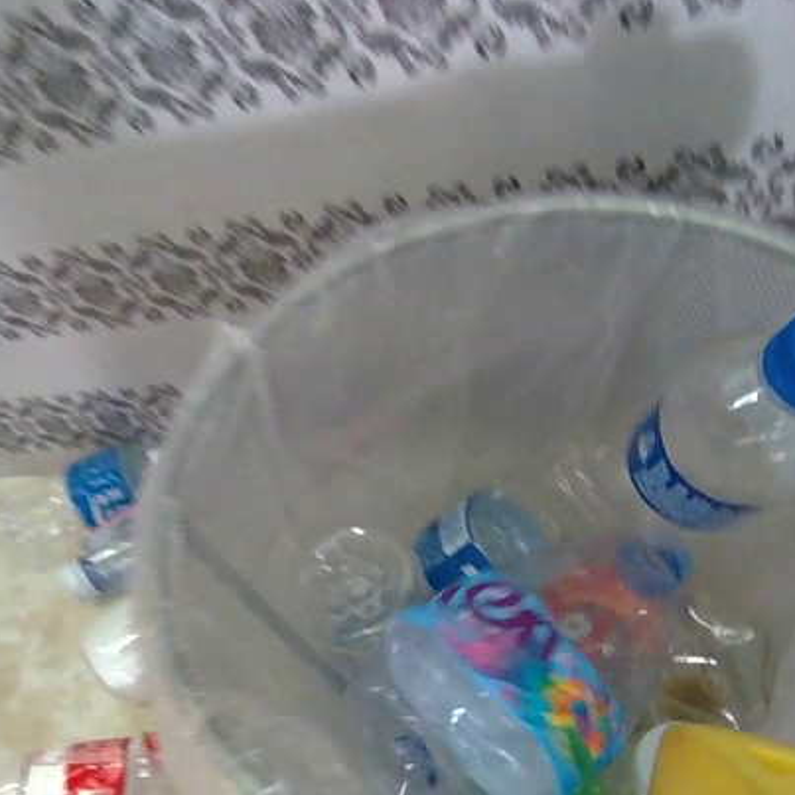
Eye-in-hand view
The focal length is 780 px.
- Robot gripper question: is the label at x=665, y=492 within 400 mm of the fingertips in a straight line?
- yes
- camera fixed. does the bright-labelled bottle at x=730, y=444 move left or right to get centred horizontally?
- left
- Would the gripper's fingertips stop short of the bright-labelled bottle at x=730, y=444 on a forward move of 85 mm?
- yes
